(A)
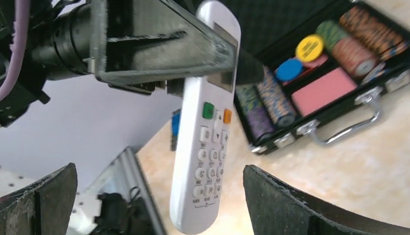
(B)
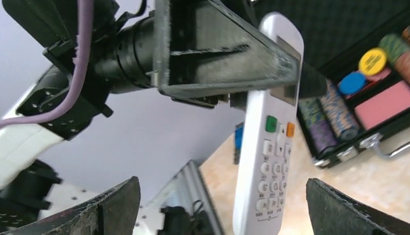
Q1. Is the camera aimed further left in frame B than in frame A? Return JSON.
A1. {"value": "yes"}

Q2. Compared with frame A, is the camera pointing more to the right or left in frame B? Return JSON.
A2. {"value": "left"}

